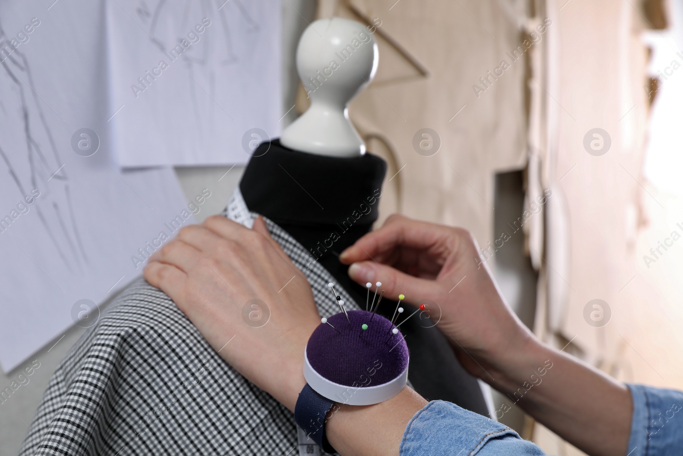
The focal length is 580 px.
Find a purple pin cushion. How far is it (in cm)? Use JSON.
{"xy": [356, 360], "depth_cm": 39.9}
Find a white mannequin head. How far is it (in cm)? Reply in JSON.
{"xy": [332, 85], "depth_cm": 48.9}
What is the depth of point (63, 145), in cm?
65.3
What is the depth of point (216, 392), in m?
0.45
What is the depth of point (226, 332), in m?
0.44
